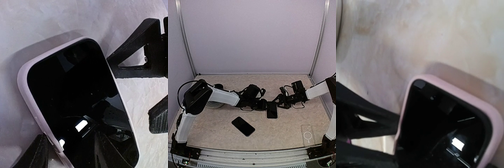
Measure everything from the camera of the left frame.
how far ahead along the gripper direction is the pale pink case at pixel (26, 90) about 1.0 cm
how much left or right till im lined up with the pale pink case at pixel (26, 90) left by 2.7 cm
